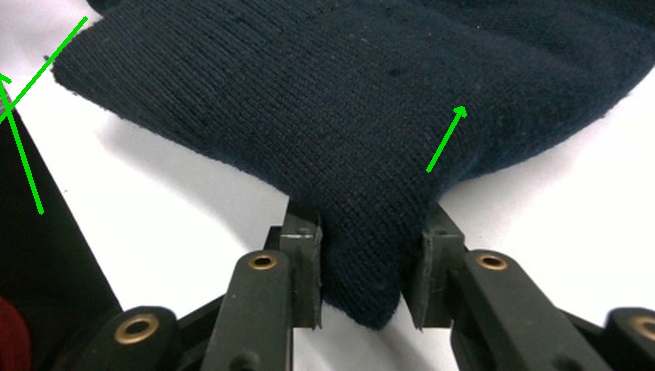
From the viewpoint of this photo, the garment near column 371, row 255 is 7.8 centimetres away.
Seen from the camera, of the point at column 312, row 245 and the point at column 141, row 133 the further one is the point at column 141, row 133.
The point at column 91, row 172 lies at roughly 13.8 centimetres from the camera.
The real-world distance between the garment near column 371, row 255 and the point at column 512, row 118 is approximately 5.5 centimetres.
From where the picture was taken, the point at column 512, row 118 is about 9.2 centimetres away.
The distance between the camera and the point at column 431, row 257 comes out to 7.2 centimetres.
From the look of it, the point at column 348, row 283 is 8.1 centimetres from the camera.
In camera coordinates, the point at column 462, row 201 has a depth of 13.3 centimetres.
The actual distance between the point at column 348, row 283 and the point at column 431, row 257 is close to 2.1 centimetres.
